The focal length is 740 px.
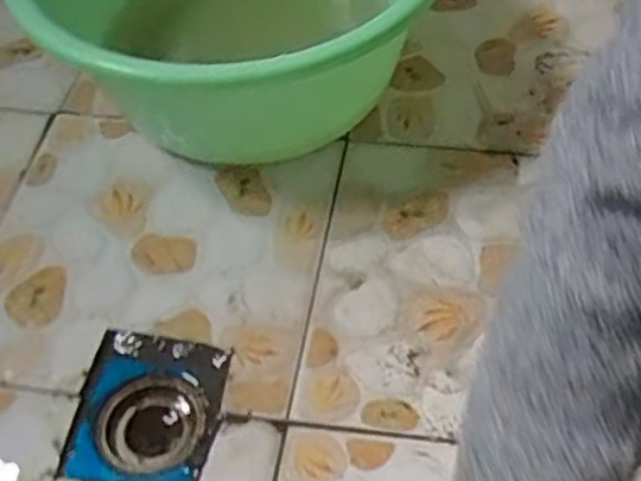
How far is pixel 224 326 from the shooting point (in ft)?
2.080

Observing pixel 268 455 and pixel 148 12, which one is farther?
pixel 148 12

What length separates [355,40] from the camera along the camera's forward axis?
1.924 feet

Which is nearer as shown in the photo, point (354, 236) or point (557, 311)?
point (557, 311)

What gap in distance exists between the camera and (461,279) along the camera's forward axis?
25.35 inches

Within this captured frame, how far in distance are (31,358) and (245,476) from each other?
0.708 ft

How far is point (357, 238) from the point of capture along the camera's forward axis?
0.677 m

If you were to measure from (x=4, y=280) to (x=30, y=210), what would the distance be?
0.264ft

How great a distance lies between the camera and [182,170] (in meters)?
0.753

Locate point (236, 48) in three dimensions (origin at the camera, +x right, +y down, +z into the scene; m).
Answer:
(-0.098, -0.229, 0.922)

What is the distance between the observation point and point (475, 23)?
84.0 cm

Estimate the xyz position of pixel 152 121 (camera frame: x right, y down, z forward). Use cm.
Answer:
(-16.3, -11.5, 75.7)

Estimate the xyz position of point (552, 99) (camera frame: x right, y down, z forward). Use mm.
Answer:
(241, -145, 762)

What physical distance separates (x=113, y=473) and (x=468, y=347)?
0.963ft

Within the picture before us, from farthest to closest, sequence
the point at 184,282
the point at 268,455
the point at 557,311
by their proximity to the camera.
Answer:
the point at 184,282 > the point at 268,455 > the point at 557,311

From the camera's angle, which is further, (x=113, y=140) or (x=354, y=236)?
(x=113, y=140)

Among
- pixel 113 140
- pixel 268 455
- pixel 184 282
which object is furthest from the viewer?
pixel 113 140

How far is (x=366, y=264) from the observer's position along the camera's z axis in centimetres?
66.0

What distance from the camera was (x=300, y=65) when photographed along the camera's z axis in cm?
58.4

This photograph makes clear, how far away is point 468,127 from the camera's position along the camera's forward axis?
2.482 feet

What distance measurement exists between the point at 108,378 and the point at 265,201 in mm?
218

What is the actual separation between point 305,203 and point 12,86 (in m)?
0.373

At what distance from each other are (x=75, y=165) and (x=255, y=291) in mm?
248
